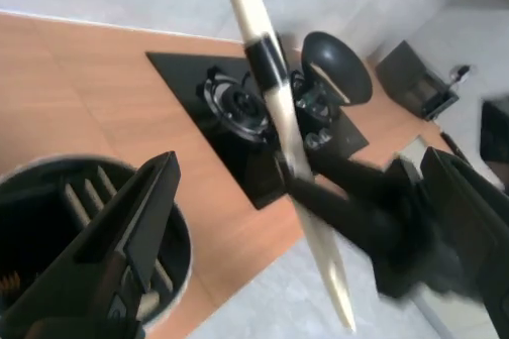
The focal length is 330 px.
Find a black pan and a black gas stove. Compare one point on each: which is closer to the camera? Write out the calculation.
Black pan: at (331, 64), depth ≈ 107.9 cm
Black gas stove: at (210, 82), depth ≈ 77.7 cm
Comparison: 77.7 < 107.9
Answer: black gas stove
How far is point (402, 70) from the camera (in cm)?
165.5
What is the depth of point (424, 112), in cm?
180.0
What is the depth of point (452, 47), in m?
1.857
